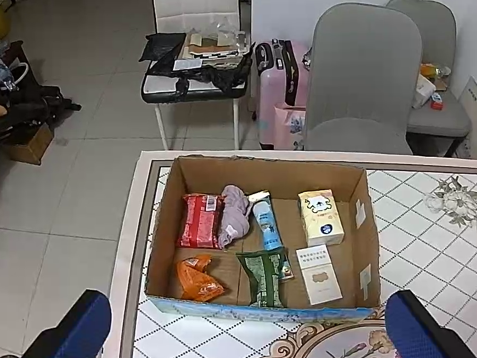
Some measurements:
**Taking the pink suitcase seen at (280, 84) as the fixed target, in which direction, right or left, must the cardboard box seen at (365, 205) travel within the frame?
1: right
2: left**
2

**quick one: in the image, would the mauve cloth seen at (234, 214) go down or up to get to the green packet seen at (263, 279)?
1: up
2: down**
2

**Which side of the image would the pink suitcase seen at (280, 84) move toward on its way to the orange packet seen at (199, 279), the left or the right?
1: left
2: right**
1

**The cardboard box seen at (365, 205) is the target. Which way does the red packet seen at (201, 222) have to move in the image to reach it, right or left?
1: left
2: right**
2

**Down or up in the picture: which way must the red packet seen at (201, 222) go to end up at the orange packet seen at (199, 279)?
1: up
2: down**
2

**What horizontal direction, left or right, takes the white card box seen at (319, 274) to the red packet seen at (201, 222) in this picture?
1: left
2: right**
1

**Taking the cardboard box seen at (365, 205) as reference, does the blue tube seen at (267, 221) lie to the right or left of it in the picture?
1: left
2: right**
1

